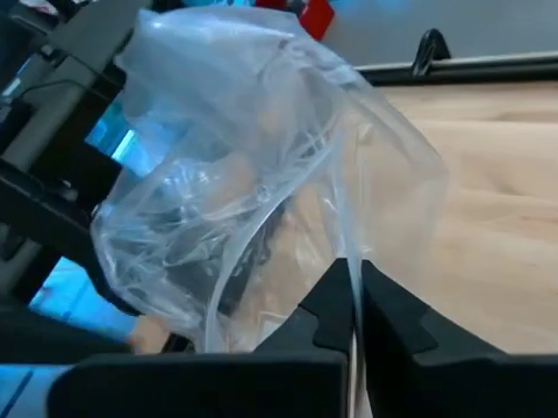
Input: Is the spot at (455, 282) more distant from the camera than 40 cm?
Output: No
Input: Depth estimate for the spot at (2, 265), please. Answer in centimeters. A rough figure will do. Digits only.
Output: 67
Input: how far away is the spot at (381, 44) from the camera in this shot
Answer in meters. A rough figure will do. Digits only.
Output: 1.92
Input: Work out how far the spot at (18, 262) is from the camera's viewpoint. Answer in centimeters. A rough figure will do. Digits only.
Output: 65
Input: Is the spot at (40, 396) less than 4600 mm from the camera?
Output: Yes
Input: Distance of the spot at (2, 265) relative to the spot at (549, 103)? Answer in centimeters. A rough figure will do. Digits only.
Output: 83
